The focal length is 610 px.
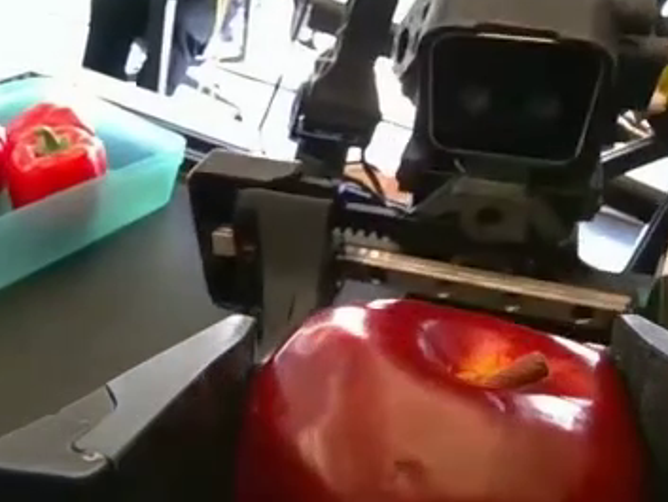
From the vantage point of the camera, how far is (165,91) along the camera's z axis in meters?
2.52

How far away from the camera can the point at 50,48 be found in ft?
10.28

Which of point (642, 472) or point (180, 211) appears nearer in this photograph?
point (642, 472)

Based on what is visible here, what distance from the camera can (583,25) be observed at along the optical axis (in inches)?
5.76

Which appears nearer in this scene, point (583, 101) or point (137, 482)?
point (137, 482)

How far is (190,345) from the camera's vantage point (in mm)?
96

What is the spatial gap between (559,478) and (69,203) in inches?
18.71

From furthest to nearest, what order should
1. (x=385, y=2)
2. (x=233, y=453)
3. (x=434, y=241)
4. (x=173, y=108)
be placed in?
(x=173, y=108) > (x=385, y=2) > (x=434, y=241) > (x=233, y=453)

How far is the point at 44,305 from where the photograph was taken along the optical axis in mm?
459

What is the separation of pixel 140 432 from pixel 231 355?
0.02m

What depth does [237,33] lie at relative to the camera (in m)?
2.94

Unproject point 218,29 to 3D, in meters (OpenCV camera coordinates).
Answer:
(-0.497, -0.961, 2.679)

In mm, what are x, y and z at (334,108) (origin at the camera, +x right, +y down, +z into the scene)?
(1, -144, 625)

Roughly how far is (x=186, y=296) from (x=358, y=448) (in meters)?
0.45

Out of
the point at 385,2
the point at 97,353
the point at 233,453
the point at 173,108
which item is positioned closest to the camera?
the point at 233,453

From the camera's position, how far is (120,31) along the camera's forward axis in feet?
7.77

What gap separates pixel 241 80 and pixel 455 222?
10.086ft

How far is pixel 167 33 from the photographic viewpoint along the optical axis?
7.734ft

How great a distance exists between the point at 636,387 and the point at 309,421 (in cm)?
5.4

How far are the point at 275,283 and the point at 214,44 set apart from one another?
2.74 m

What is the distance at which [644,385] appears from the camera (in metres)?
0.09

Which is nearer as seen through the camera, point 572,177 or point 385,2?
point 572,177

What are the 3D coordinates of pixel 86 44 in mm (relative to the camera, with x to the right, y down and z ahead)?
(-954, -798, 2408)
